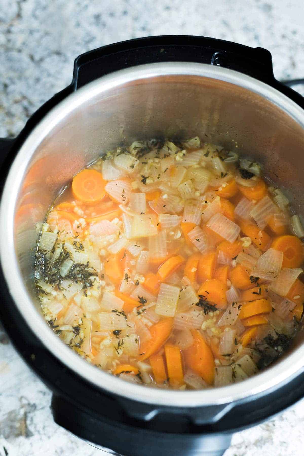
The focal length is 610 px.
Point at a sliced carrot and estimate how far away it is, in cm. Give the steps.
Location: (200, 357)
Edge pixels: (191, 329), (209, 384)
Size in the image = √((209 - 191)² + (384 - 329)²) = 58 px
Physical size ≈ 4.2 cm
Depth = focal length · physical size / size in the image = 610 · 4.2 / 58 = 44.2 cm
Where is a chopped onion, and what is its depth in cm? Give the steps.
Location: (263, 211)
Edge pixels: (258, 225), (269, 197)
Size in the image = √((269 - 258)² + (225 - 197)²) = 30 px
Physical size ≈ 2.5 cm
Depth = focal length · physical size / size in the image = 610 · 2.5 / 30 = 50.8 cm
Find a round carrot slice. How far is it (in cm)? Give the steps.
Location: (89, 186)
Edge pixels: (79, 172), (99, 200)
Size in the image = √((99 - 79)² + (200 - 172)²) = 34 px
Physical size ≈ 2.8 cm
Depth = focal length · physical size / size in the image = 610 · 2.8 / 34 = 50.2 cm
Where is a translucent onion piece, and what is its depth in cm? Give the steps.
Location: (167, 300)
Edge pixels: (164, 316), (170, 285)
Size in the image = √((170 - 164)² + (316 - 285)²) = 32 px
Physical size ≈ 2.4 cm
Depth = focal length · physical size / size in the image = 610 · 2.4 / 32 = 45.8 cm
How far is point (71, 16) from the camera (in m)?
0.551
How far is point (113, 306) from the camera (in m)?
0.459
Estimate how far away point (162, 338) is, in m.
0.448
